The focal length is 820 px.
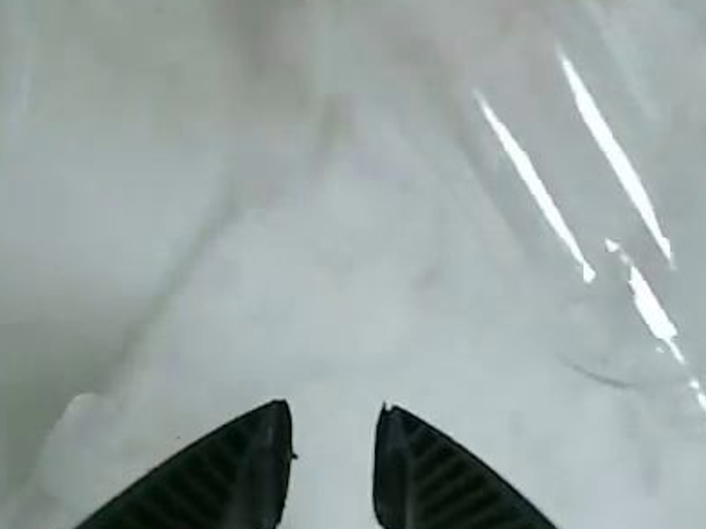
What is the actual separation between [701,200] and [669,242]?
11 mm

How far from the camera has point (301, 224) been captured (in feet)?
0.608

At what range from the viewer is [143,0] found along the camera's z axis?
0.173 meters

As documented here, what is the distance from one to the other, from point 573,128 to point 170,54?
0.088 m

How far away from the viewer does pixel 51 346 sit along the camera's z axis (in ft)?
0.631

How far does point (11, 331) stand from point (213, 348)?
0.048 meters

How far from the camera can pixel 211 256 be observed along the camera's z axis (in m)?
0.187

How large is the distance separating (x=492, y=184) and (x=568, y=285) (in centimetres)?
3.0

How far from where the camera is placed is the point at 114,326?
19.1cm

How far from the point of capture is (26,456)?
200 mm

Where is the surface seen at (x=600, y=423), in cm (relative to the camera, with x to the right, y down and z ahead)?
(5.9, 3.8, 19.9)

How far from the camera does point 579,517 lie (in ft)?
0.674

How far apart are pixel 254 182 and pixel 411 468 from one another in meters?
0.088

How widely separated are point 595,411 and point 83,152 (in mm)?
133

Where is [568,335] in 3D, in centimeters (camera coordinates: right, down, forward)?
(5.0, 1.7, 19.3)

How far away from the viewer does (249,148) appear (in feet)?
0.592

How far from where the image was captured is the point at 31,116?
0.584 feet

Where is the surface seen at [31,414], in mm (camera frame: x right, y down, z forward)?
(-79, 37, 197)
